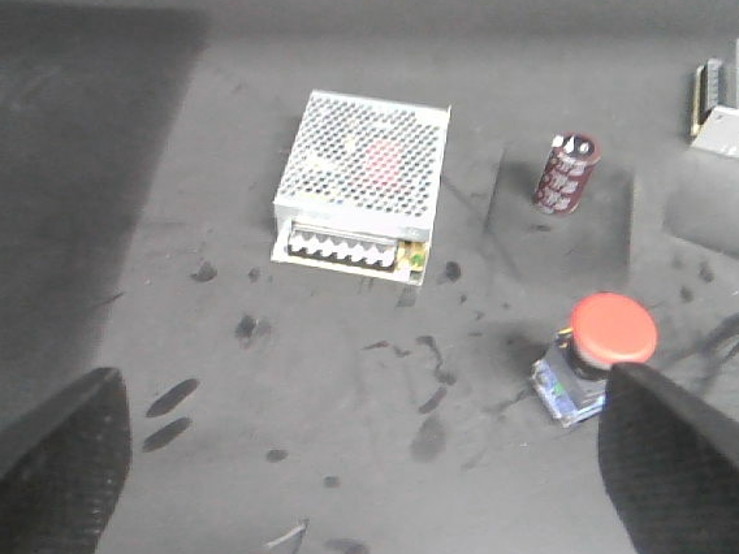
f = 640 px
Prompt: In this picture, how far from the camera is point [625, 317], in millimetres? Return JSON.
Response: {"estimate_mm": 310}

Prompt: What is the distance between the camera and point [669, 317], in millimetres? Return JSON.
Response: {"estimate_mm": 400}

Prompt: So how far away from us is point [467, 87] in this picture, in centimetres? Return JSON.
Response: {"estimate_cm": 52.2}

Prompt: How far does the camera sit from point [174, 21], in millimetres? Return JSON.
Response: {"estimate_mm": 556}

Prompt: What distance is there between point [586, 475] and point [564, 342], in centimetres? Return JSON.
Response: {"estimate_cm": 7.1}

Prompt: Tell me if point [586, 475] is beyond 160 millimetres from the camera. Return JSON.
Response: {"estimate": true}

